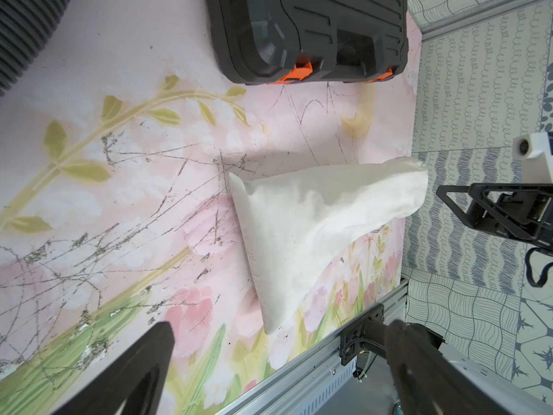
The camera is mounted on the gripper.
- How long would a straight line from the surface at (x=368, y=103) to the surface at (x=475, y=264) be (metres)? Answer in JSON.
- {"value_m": 0.533}
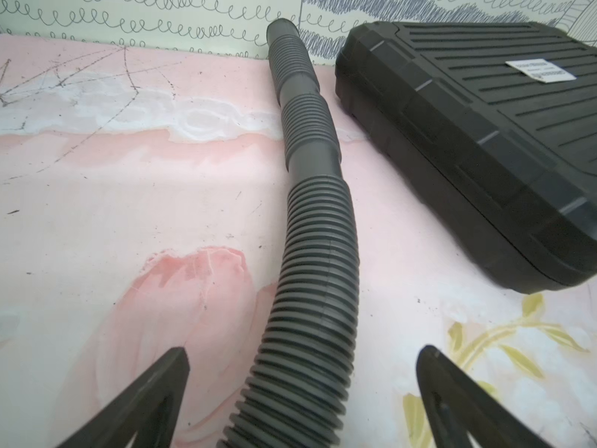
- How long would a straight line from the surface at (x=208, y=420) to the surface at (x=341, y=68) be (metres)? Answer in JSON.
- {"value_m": 0.299}
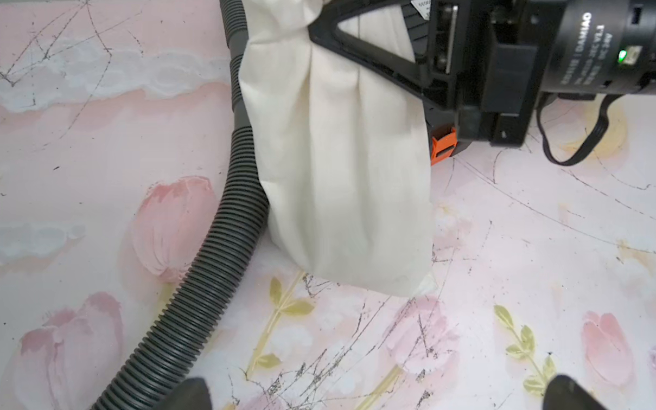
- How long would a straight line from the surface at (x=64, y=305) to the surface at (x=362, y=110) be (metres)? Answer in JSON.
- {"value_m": 0.336}
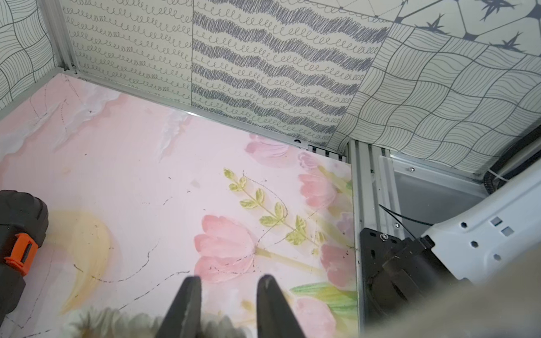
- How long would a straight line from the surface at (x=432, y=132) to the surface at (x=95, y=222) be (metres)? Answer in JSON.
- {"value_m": 0.669}
